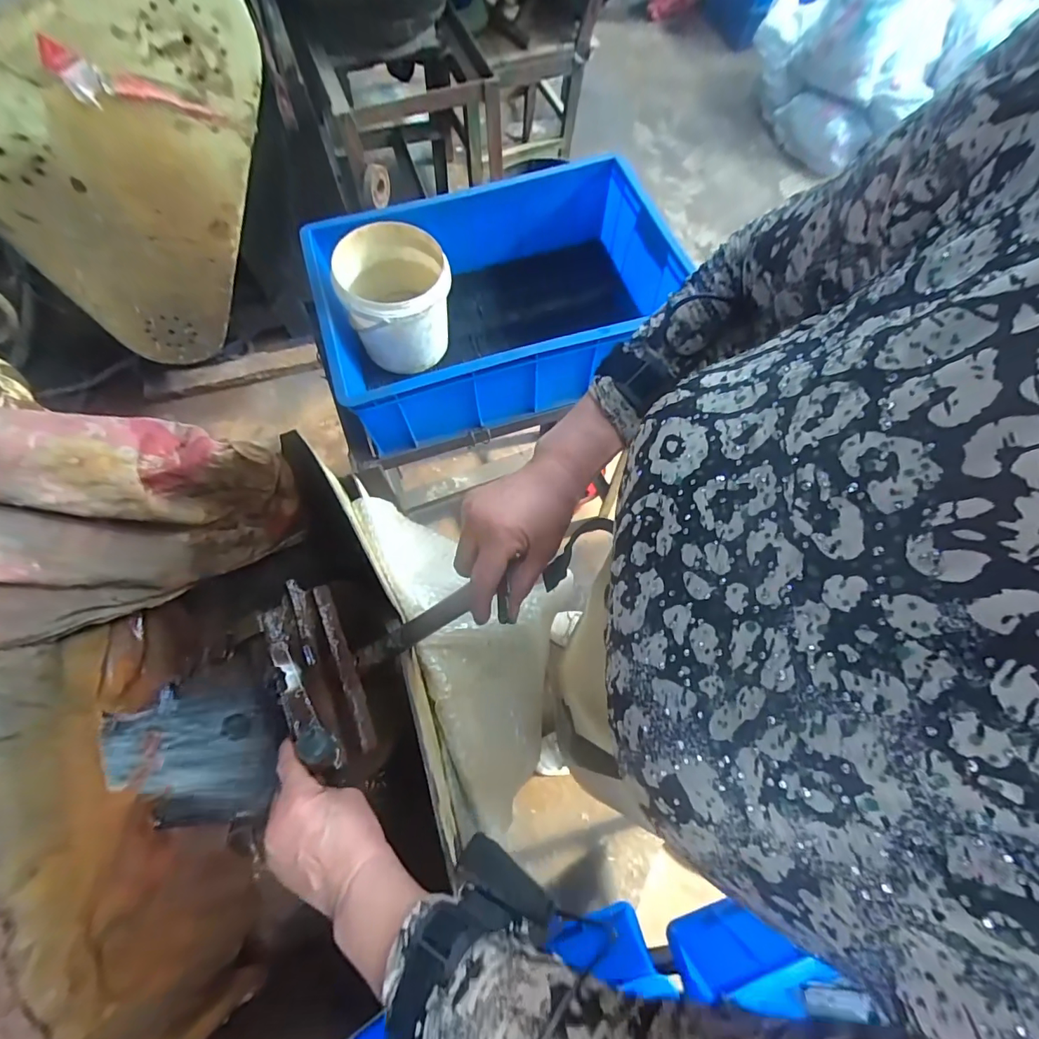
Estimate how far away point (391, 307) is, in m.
0.65
